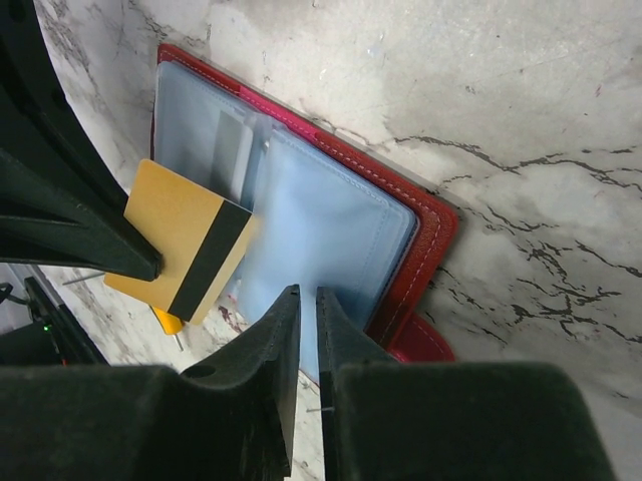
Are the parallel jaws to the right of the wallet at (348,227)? No.
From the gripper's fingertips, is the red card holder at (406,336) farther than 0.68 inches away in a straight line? Yes.
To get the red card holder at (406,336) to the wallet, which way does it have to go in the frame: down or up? Up.
